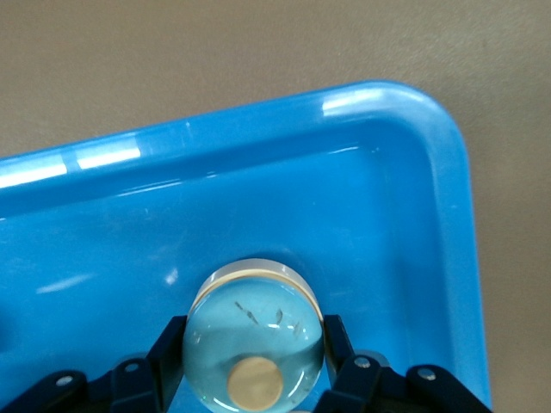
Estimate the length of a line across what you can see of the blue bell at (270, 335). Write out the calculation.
Real size ≈ 5.5 cm
Edge pixels: (183, 335), (324, 335)
Apparent size = 324 − 183 = 141 px
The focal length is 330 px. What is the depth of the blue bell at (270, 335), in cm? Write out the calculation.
Depth = focal length × real size / apparent size = 330 × 5.5 / 141 = 12.9 cm
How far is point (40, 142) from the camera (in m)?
0.16
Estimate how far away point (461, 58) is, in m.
0.15
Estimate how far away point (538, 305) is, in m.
0.17
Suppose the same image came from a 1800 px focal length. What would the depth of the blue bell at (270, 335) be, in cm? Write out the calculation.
Depth = focal length × real size / apparent size = 1800 × 5.5 / 141 = 70.2 cm
